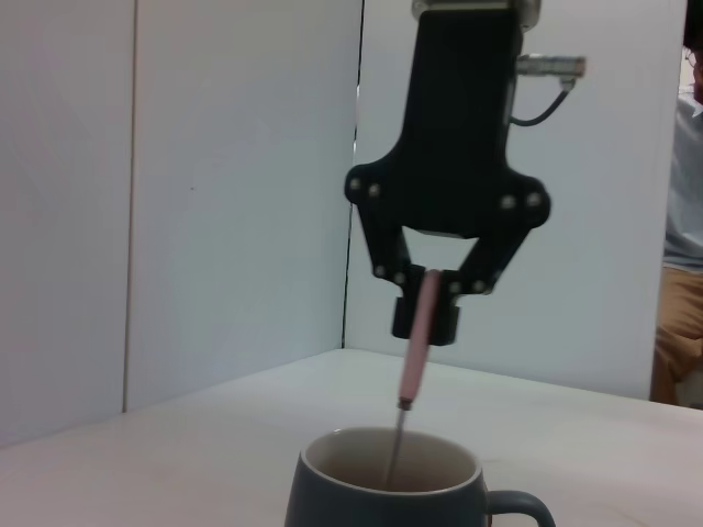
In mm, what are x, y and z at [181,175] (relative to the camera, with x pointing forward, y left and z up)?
(652, 158, 89)

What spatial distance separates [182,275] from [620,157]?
20.44 inches

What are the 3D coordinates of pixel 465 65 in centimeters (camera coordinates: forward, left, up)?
(28.7, -5.2, 8.6)

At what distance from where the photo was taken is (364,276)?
961mm

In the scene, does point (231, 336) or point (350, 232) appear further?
point (350, 232)

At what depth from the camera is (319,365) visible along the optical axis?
0.862m

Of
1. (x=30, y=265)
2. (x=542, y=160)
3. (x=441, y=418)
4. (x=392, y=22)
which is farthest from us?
(x=392, y=22)

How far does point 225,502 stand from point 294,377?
13.76 inches

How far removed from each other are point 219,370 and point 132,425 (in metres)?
0.154

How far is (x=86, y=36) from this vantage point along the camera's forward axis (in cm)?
54.3

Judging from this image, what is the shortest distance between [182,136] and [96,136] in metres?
0.104

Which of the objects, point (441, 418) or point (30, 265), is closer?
point (30, 265)

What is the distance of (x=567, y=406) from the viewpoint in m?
0.725

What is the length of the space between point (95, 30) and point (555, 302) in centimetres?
59.6

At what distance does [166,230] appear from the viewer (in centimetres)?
64.2

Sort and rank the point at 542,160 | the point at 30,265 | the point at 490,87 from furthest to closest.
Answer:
the point at 542,160 → the point at 30,265 → the point at 490,87

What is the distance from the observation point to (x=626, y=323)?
31.44 inches

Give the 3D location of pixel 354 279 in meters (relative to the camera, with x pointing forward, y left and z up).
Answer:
(0.968, -0.015, -0.019)

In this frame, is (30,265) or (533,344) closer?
(30,265)

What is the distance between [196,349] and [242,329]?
0.077 metres

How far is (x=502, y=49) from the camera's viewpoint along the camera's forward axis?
0.928 feet

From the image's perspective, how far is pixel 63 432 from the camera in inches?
22.37

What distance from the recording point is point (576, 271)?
822mm
